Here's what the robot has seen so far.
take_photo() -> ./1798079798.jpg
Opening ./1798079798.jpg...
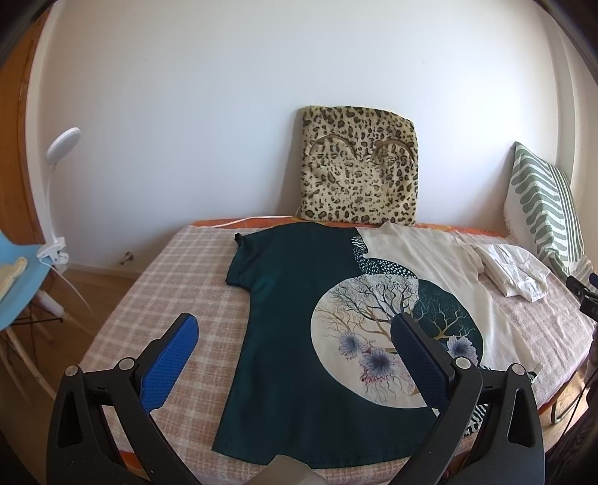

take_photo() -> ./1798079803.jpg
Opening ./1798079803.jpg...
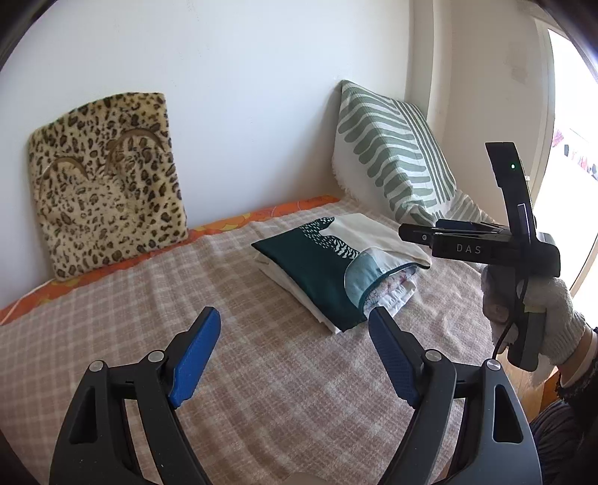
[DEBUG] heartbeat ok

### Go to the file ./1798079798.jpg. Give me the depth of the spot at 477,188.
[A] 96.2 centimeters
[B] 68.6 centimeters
B

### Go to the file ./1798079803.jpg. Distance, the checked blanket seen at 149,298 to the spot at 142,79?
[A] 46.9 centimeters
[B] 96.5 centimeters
A

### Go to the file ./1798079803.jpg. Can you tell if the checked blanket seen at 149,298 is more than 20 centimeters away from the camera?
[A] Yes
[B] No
A

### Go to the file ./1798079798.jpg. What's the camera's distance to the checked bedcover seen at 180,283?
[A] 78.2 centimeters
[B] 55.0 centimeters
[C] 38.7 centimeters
C

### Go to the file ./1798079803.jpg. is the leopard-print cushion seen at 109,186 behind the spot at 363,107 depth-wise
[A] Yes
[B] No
B

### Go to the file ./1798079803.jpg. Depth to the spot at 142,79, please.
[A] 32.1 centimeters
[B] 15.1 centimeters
A

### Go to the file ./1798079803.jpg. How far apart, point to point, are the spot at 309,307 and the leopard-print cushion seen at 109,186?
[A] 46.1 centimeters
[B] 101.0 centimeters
A

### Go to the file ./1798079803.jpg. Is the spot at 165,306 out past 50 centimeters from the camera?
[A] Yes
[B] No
B

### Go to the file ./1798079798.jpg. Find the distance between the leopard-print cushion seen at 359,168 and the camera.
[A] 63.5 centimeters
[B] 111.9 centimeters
A

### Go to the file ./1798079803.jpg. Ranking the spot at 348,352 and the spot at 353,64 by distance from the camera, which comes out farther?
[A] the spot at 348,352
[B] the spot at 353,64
B

